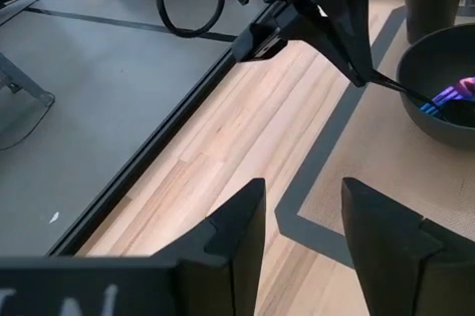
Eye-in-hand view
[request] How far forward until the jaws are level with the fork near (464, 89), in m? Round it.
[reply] 0.24
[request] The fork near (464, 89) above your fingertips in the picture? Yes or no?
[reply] yes
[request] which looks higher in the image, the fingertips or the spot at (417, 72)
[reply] the spot at (417, 72)
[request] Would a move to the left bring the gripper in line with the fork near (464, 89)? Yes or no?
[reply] no
